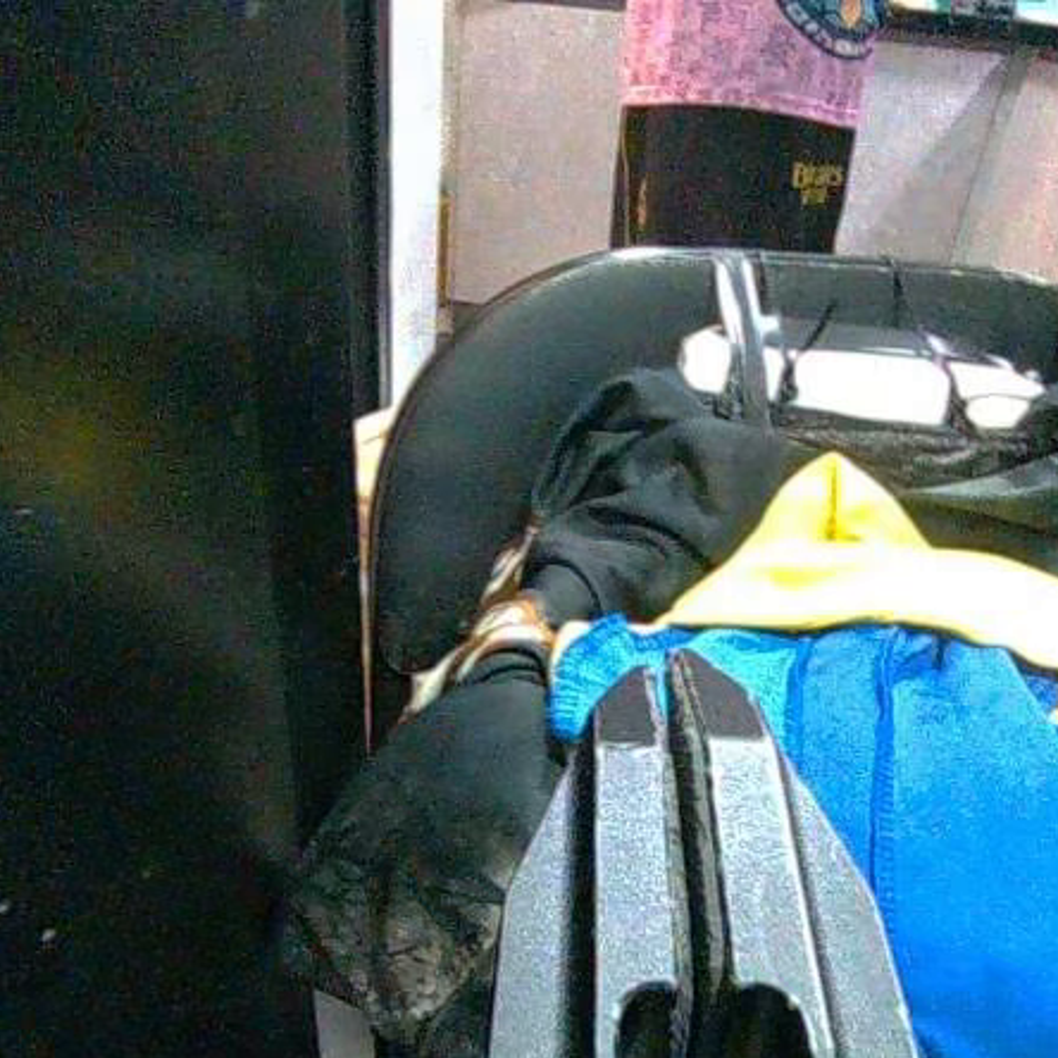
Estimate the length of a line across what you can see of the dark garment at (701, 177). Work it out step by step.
Real size ≈ 26.2 cm
Opposite edges: (619, 175), (845, 181)
Size in the image = √((845 − 619)² + (181 − 175)²) = 226 px
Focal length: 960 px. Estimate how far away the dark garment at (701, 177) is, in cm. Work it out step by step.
Distance = focal length × real size / size in the image = 960 × 26.2 / 226 = 111.3 cm
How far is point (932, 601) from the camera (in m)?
0.313
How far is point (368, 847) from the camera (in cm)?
24.5
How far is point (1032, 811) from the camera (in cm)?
24.3
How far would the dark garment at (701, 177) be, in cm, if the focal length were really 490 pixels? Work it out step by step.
Distance = focal length × real size / size in the image = 490 × 26.2 / 226 = 56.8 cm
